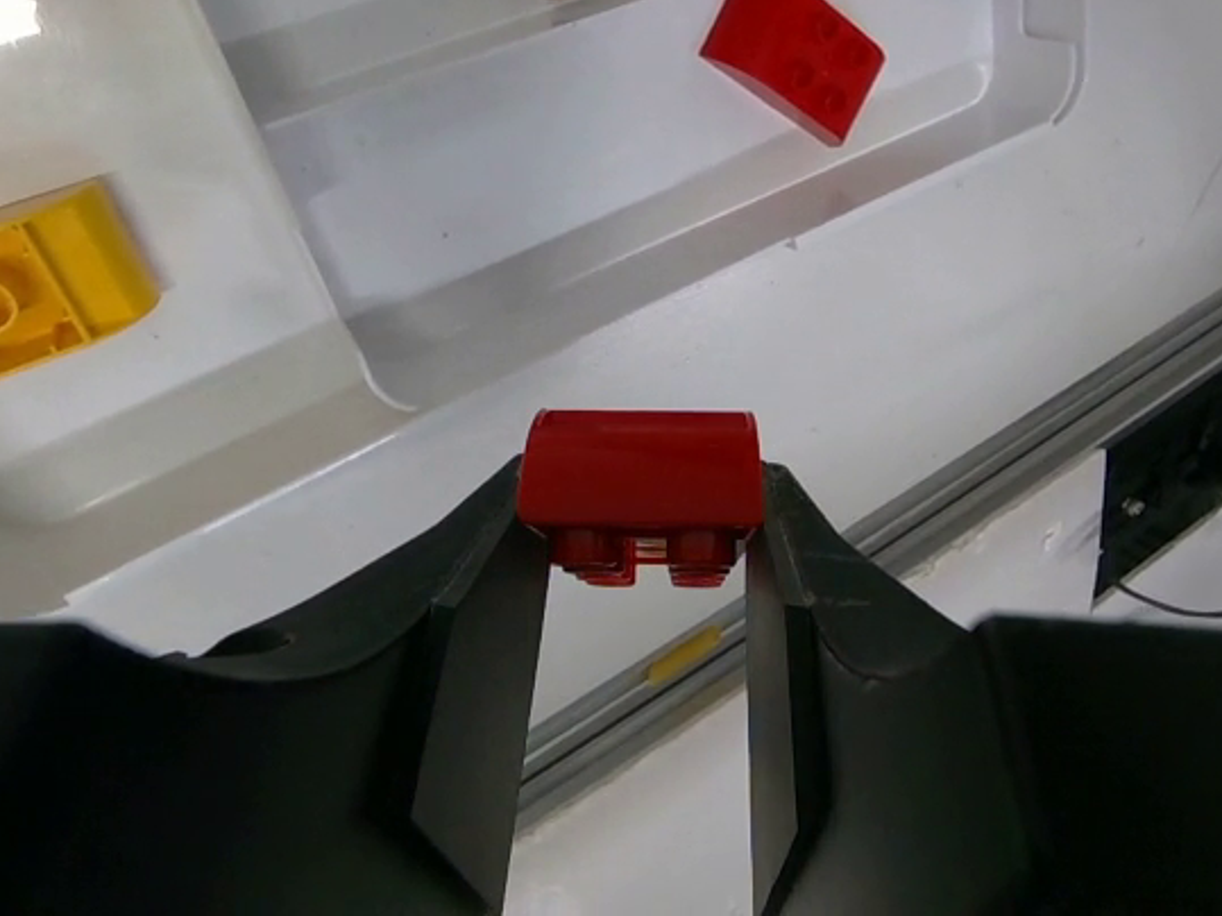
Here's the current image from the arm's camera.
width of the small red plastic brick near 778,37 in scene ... 3.4 centimeters
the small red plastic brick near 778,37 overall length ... 5.6 centimeters
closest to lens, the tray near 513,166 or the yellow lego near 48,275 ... the yellow lego
